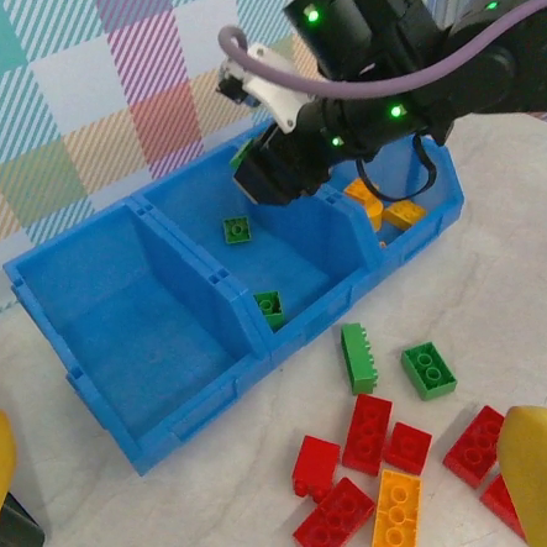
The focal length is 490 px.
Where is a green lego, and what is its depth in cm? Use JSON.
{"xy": [426, 368], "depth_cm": 46.5}
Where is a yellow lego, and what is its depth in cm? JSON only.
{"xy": [394, 529], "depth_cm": 37.0}
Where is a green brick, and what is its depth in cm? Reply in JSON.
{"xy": [237, 226], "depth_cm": 62.9}
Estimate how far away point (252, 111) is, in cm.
71.1
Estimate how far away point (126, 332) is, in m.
0.553
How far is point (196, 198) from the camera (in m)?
0.598
